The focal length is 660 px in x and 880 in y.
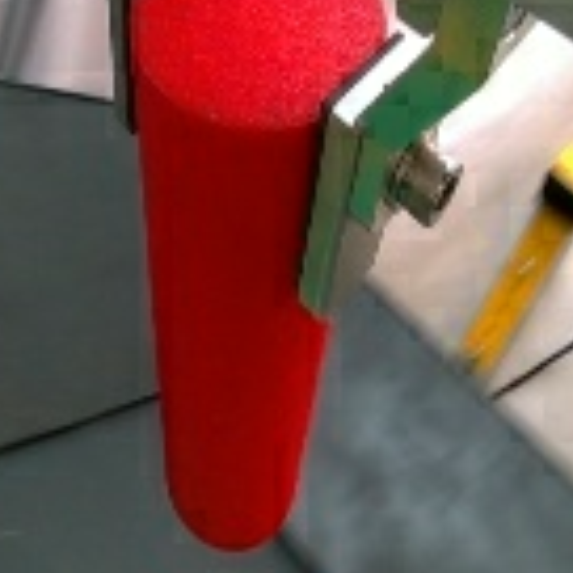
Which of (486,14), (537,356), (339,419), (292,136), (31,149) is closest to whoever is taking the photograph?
(486,14)

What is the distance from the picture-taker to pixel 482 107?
28.60 inches

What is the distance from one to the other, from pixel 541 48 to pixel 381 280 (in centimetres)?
23.8

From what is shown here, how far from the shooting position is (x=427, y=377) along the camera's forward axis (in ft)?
2.108

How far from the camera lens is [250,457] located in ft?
0.590

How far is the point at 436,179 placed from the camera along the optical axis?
110mm

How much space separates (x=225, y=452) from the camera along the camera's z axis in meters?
0.178

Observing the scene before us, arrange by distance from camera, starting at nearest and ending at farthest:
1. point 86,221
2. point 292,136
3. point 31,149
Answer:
1. point 292,136
2. point 31,149
3. point 86,221

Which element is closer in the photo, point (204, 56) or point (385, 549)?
point (204, 56)

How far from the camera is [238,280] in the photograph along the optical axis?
0.457ft

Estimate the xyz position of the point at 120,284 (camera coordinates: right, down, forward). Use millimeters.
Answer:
(-150, -1, 583)

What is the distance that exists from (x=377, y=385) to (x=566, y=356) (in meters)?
0.201

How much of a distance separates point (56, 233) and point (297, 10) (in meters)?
0.436

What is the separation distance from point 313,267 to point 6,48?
1.024 m

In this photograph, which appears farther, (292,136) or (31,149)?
(31,149)

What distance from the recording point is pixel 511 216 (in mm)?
714

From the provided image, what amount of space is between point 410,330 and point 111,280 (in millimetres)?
290

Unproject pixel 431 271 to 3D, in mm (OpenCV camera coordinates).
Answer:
(157, -11, 753)

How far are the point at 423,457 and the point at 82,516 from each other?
1.003ft

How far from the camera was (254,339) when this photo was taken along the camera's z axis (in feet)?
0.499

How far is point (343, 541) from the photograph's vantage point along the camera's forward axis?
58.0cm

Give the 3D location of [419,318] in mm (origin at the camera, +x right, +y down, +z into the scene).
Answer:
(145, 27, 760)

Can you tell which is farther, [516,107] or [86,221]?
[516,107]
